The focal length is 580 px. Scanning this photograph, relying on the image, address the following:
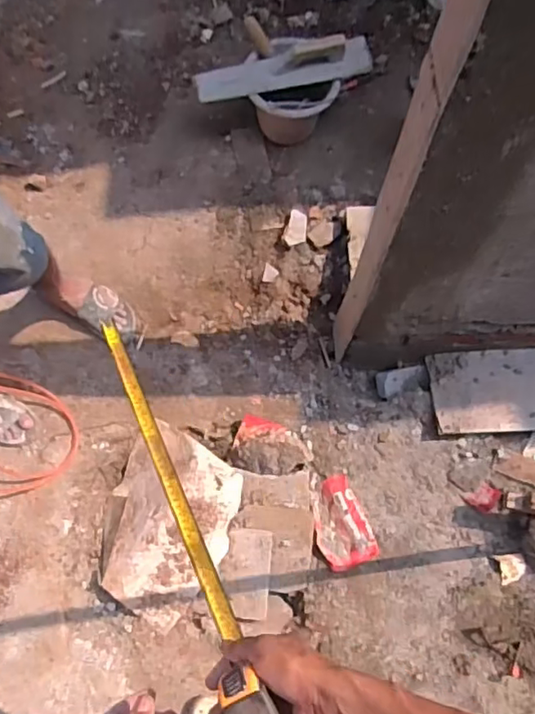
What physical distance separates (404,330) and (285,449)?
399 mm

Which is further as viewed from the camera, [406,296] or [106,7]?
[106,7]

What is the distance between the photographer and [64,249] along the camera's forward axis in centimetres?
149.9

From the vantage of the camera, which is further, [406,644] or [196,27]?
[196,27]

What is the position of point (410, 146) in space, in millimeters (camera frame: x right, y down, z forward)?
(230, -335, 1035)

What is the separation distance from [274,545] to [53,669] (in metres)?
0.55

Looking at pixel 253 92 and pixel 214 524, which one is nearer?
pixel 214 524

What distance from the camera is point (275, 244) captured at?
1.55 m

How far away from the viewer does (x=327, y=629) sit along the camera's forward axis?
4.103 ft

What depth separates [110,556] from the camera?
128.3cm

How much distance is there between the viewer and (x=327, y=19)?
1.82 metres

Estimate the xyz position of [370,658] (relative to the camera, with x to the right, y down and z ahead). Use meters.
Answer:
(0.227, 0.660, 1.223)

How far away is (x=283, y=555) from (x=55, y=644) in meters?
0.54

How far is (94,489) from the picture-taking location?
1378 millimetres

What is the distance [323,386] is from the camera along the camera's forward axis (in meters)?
1.51

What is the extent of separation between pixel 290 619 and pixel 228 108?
1.31m

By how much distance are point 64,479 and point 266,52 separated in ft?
3.76

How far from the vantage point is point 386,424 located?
1465 millimetres

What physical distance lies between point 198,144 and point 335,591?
1187mm

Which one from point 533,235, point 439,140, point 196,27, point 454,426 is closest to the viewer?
point 439,140

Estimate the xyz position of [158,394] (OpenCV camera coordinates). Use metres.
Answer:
(-0.279, 0.100, 1.468)

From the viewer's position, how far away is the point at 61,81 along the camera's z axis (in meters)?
1.73

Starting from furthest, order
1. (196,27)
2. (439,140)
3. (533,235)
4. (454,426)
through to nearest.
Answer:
1. (196,27)
2. (454,426)
3. (533,235)
4. (439,140)
